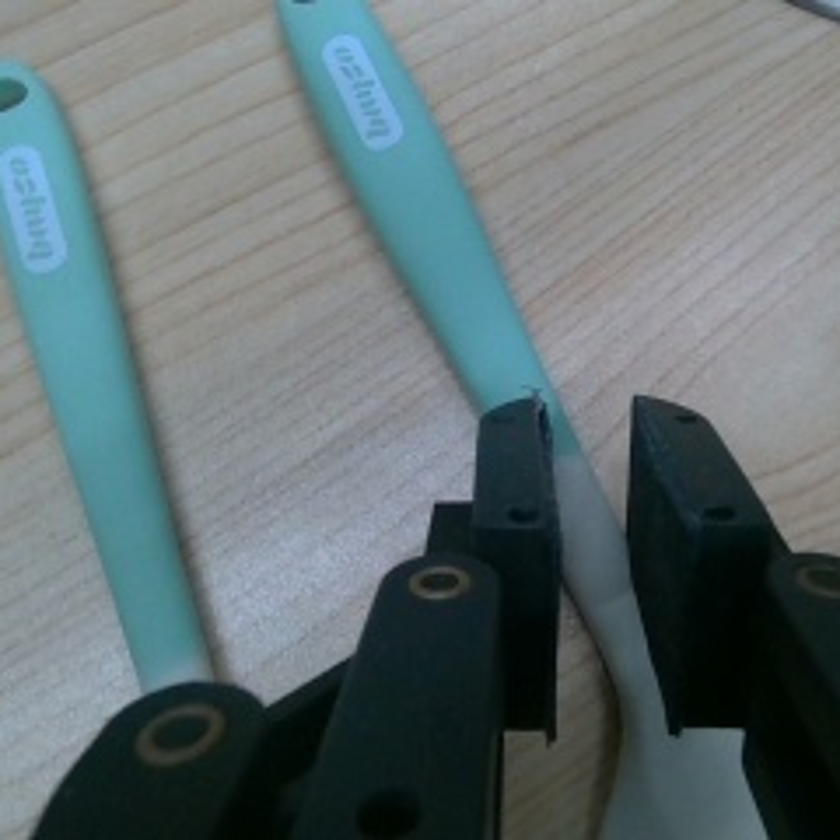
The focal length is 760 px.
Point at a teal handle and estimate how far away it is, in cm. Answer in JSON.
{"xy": [40, 211], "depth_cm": 12.0}
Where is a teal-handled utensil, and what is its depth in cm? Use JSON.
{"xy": [680, 796], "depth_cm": 9.0}
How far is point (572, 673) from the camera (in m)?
0.096
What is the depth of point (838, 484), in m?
0.119
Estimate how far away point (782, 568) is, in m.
0.073
